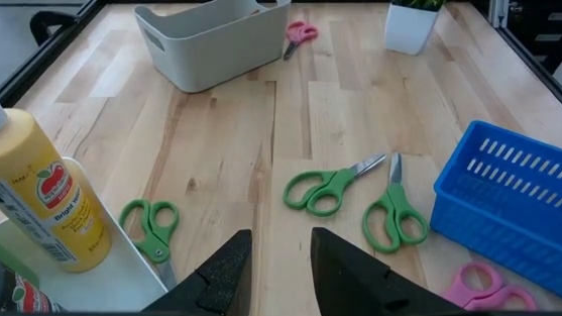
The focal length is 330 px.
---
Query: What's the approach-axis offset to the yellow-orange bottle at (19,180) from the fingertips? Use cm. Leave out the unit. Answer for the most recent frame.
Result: 8.3
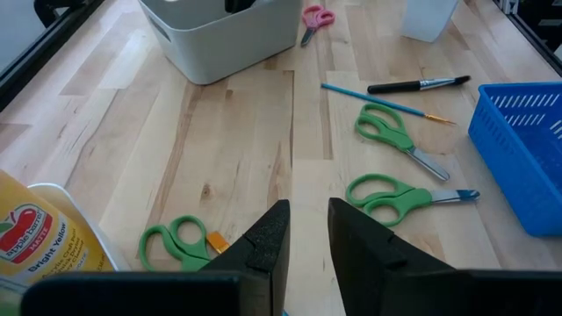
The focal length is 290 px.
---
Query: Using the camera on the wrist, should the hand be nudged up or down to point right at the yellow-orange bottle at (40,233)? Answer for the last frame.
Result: down
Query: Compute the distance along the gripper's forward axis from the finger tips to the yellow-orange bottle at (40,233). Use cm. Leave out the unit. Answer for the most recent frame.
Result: 3.6
